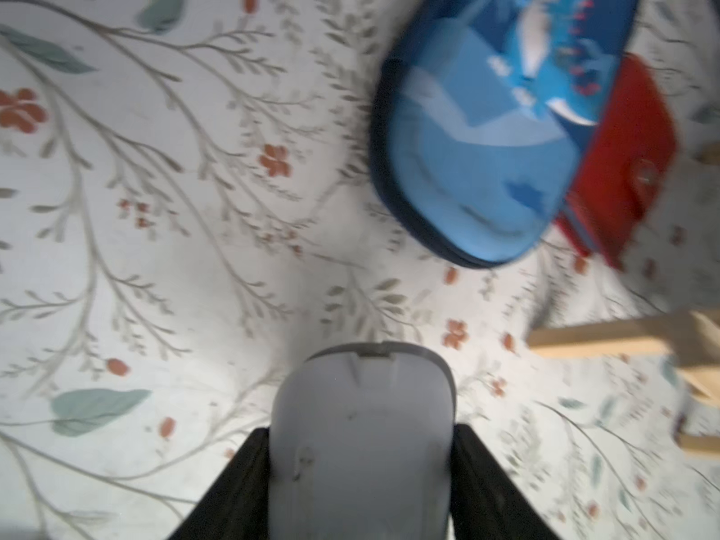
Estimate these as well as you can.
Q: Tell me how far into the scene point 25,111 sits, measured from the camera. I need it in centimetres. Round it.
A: 11 cm
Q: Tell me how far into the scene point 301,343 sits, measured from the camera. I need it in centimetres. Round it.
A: 14 cm
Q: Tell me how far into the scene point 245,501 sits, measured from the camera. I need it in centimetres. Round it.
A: 7 cm
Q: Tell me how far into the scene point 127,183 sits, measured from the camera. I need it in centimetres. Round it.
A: 12 cm
